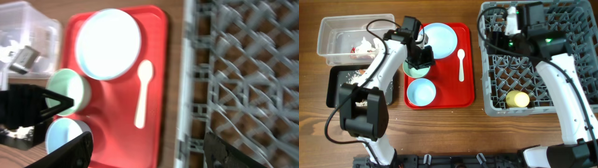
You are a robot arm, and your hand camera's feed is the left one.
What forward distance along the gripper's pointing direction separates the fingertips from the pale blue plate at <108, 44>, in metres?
0.331 metres
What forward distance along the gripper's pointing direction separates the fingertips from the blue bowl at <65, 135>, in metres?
0.241 metres
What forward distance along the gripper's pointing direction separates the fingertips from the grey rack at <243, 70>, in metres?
0.205 metres
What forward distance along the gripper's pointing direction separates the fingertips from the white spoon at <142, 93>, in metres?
0.240 metres
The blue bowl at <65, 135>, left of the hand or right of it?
left
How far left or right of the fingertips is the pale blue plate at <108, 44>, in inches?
left: 4.2 inches
